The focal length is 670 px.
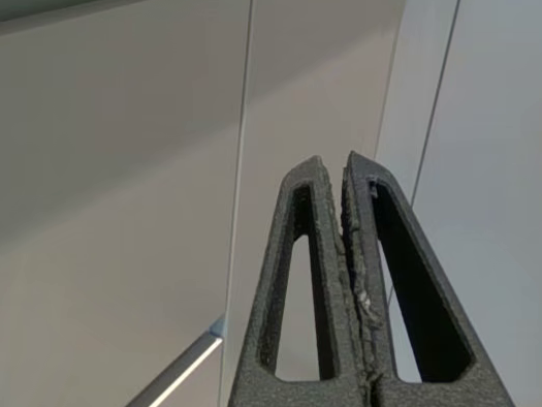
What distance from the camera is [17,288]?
39.0cm

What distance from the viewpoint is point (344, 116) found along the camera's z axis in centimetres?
74.3

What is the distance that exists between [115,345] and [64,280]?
0.099m

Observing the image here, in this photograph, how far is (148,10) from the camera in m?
0.403

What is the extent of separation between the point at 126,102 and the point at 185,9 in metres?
0.073

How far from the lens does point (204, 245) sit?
1.877ft

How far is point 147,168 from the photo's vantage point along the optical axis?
18.18 inches

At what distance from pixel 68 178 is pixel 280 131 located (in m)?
0.260

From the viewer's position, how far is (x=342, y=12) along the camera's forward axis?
647 millimetres

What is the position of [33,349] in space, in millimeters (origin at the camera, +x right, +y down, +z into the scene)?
(-151, 92, 423)

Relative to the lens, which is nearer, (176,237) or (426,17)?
(176,237)

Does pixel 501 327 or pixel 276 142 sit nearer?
pixel 276 142

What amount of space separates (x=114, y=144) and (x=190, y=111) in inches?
3.11

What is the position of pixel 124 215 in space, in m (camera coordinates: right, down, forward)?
(-0.101, 0.008, 0.457)

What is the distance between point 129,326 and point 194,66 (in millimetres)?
203

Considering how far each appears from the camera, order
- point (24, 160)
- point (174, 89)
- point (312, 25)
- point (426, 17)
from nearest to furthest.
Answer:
1. point (24, 160)
2. point (174, 89)
3. point (312, 25)
4. point (426, 17)

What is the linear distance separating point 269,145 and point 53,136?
0.872ft

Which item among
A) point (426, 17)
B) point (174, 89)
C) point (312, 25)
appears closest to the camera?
point (174, 89)

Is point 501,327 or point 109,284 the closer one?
point 109,284

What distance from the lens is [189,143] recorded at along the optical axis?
49.6 centimetres

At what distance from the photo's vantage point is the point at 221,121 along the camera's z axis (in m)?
0.524

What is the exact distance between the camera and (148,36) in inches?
16.23

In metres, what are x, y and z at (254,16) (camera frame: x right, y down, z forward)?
(-0.014, -0.142, 0.508)
